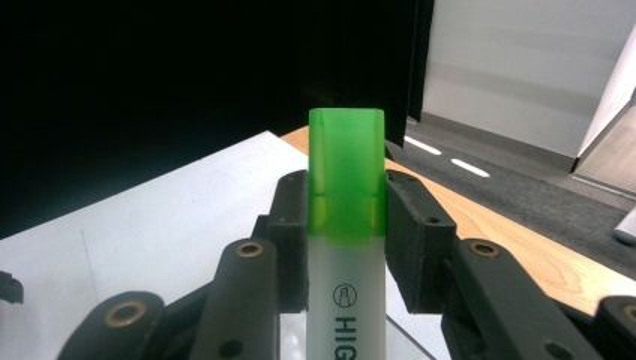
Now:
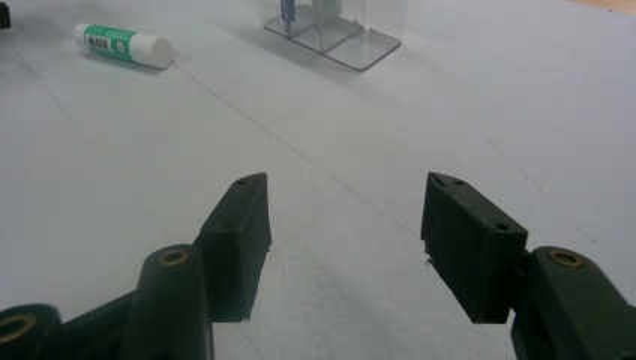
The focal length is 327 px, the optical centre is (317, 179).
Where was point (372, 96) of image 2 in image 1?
out of view
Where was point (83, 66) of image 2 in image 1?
out of view
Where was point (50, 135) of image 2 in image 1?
out of view
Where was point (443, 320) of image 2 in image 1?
out of view
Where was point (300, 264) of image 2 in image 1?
out of view
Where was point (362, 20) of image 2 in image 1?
out of view
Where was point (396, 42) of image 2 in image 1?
out of view
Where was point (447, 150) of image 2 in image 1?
out of view
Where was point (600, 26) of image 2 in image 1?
out of view
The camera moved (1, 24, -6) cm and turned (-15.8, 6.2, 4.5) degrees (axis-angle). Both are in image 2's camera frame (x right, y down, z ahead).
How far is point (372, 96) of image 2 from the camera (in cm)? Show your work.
Match in image 1: out of view, so can't triangulate
Estimated depth ≈ 24.0 cm
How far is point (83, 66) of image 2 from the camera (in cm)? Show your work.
Match in image 1: out of view, so can't triangulate
Estimated depth ≈ 29.9 cm
